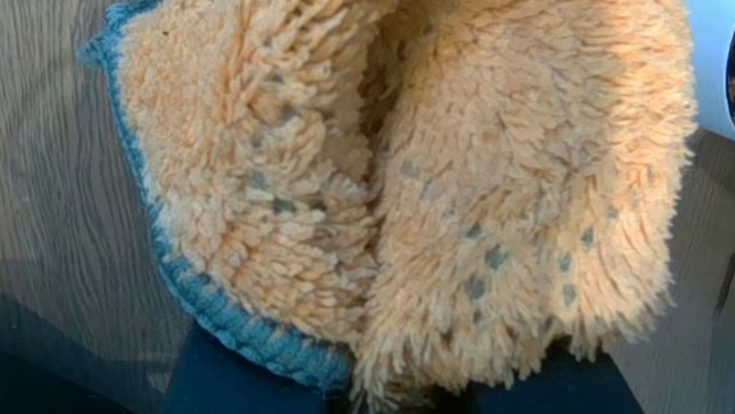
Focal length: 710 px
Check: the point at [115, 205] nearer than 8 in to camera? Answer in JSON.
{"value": false}
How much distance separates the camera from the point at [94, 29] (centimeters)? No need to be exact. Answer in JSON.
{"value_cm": 39}
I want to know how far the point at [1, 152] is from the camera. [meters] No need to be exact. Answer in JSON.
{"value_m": 0.43}
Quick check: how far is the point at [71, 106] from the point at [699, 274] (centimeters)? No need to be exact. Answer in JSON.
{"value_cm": 42}
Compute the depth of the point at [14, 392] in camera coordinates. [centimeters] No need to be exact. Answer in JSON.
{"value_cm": 48}
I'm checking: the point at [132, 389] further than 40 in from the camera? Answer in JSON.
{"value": false}
